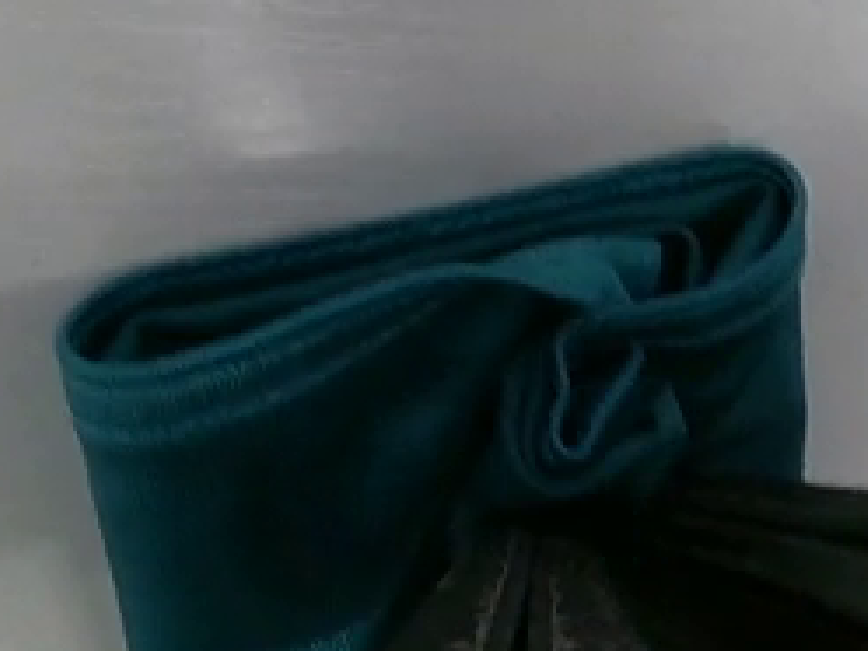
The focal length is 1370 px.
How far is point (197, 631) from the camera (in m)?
0.149
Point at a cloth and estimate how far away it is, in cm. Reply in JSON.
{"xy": [316, 407], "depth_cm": 14.1}
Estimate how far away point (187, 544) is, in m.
0.143
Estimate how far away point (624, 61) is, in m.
0.153
